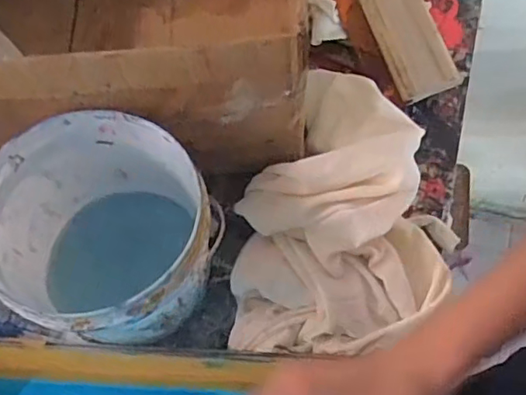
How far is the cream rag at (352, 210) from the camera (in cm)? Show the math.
Opposite edges: (339, 72), (339, 354)
True size ~ 34.7 cm
Apparent size = 354 - 72 = 282 px
Focal length ~ 550 px
Distance = focal length * true size / apparent size = 550 * 34.7 / 282 = 67.7 cm
